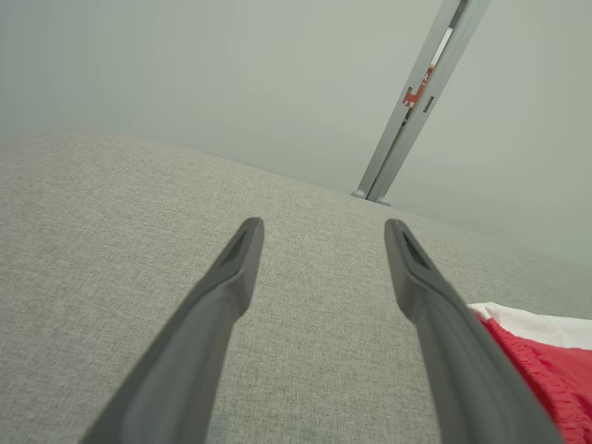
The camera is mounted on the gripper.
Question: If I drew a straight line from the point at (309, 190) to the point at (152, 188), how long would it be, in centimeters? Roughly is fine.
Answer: approx 19 centimeters

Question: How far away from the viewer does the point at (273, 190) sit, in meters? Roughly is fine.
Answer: I'd say 0.37 meters.

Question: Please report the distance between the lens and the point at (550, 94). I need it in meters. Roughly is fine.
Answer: It's 0.58 meters away.

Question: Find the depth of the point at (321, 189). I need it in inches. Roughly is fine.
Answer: That's 17 inches.

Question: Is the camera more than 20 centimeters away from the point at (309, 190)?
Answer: Yes

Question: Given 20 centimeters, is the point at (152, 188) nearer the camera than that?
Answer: No

